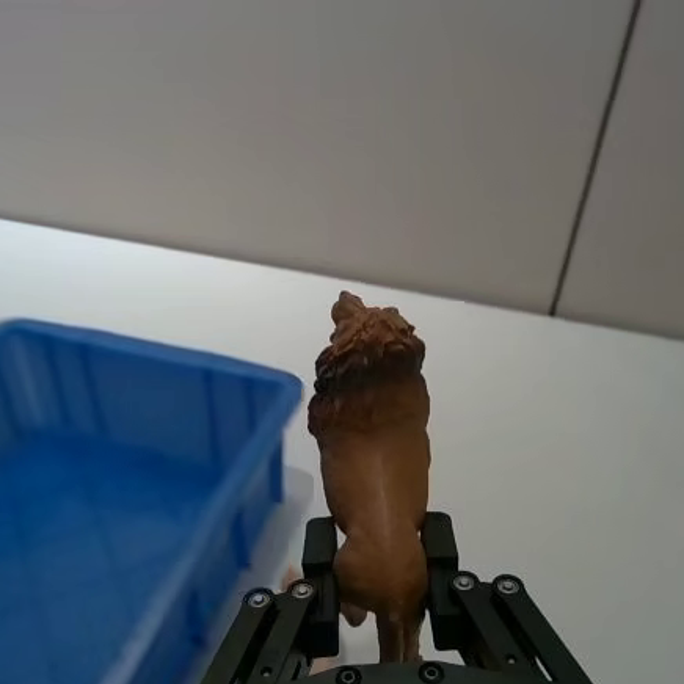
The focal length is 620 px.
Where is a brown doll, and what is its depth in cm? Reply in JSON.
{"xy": [369, 408], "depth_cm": 16.5}
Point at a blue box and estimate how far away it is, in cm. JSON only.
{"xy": [72, 487], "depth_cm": 34.0}
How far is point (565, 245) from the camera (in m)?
0.511
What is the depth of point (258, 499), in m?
0.313
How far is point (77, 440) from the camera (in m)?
0.368
